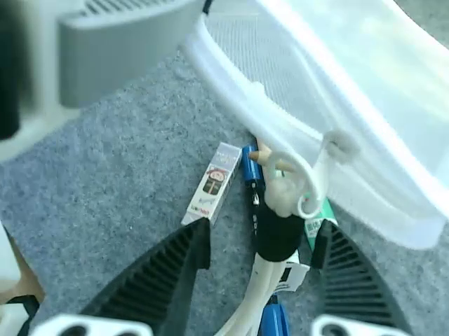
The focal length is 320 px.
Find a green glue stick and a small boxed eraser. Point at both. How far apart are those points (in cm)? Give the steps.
Green glue stick: at (312, 225), depth ≈ 18.3 cm
Small boxed eraser: at (208, 199), depth ≈ 19.0 cm
Difference across the image ≈ 6.3 cm
Depth difference = 19.0 − 18.3 = 0.7 cm
Distance = √(difference across the image² + depth difference²) = √(6.3² + 0.7²) = 6.3 cm
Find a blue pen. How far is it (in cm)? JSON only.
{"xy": [273, 323], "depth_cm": 16.7}
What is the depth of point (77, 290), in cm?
18.5
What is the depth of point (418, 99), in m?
0.24
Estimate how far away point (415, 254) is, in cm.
19.2
